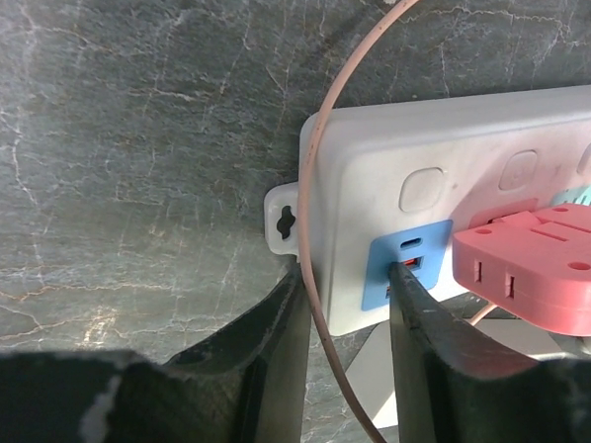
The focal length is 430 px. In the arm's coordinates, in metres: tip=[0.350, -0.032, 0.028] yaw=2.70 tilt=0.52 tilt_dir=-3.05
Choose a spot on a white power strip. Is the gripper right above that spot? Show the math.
White power strip: at (430, 166)
Where the gripper would land: (349, 271)
Gap right in the picture ≈ 0.025 m
Gap up in the picture ≈ 0.039 m
Picture right, in the arm's axes = (cos(yaw), sin(yaw)) = (cos(2.70), sin(2.70)) = (-0.904, 0.427)
Picture up, in the arm's axes = (-sin(yaw), cos(yaw)) = (-0.427, -0.904)
Move = gap right × picture right + gap up × picture up = 0.025 × (-0.904, 0.427) + 0.039 × (-0.427, -0.904) = (-0.039, -0.025) m
Goal = tip + move = (0.350, -0.032) + (-0.039, -0.025) = (0.311, -0.057) m
Length of the move = √((-0.039)² + (-0.025)²) = 0.046 m
Lined up (within 0.02 m)? 0.046 ≥ 0.02, so no
